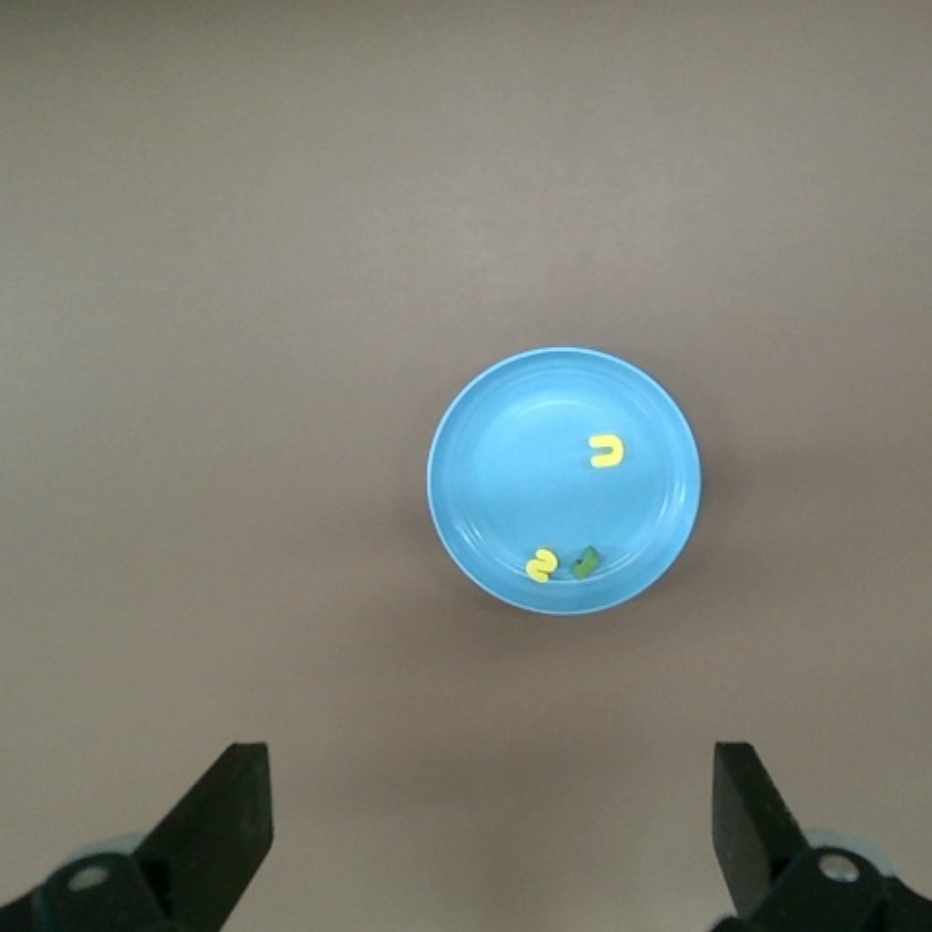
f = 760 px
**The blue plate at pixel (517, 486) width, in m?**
0.197 m

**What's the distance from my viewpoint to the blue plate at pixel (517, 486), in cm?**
56.6 cm

